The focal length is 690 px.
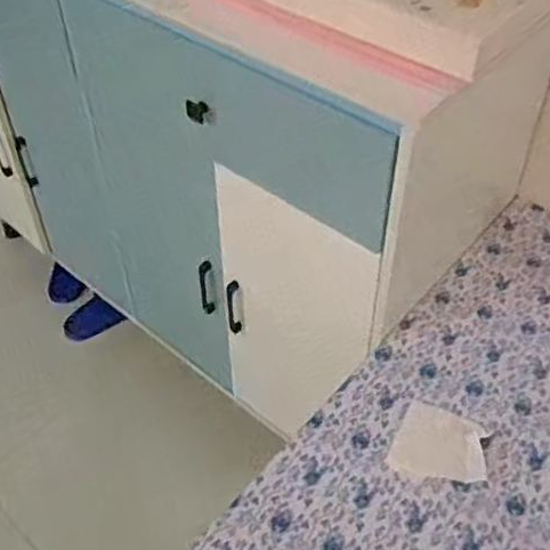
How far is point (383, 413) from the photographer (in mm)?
858

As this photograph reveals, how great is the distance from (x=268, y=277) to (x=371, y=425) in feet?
0.95

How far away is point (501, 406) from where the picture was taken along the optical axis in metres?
0.86

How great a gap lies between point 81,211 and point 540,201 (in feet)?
2.81

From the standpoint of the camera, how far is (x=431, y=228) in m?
1.00

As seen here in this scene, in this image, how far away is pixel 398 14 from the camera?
72.4 centimetres

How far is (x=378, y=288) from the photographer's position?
2.826 feet

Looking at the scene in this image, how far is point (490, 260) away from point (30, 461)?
102.9cm

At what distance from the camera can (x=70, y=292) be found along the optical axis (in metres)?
1.73

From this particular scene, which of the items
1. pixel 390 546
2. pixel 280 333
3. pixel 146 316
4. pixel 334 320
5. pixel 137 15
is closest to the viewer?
pixel 390 546

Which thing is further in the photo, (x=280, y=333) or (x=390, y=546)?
(x=280, y=333)

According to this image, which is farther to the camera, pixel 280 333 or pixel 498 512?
pixel 280 333

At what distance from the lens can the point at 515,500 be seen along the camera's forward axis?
786 millimetres

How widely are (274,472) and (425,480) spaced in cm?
17.1

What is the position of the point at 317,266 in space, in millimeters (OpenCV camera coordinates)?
(58, -12, 931)

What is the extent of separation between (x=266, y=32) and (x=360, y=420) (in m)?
0.48

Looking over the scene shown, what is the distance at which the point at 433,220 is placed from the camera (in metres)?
1.01

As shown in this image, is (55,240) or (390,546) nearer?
(390,546)

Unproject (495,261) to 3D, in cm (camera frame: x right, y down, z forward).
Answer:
(32.8, -2.0, 102.2)

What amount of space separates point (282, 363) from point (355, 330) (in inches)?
8.85

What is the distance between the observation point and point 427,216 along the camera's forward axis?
1002 mm

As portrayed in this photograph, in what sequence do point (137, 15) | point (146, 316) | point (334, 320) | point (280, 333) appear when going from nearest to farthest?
point (137, 15) → point (334, 320) → point (280, 333) → point (146, 316)

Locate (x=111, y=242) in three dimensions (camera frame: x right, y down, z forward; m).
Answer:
(-0.318, -0.065, 1.357)
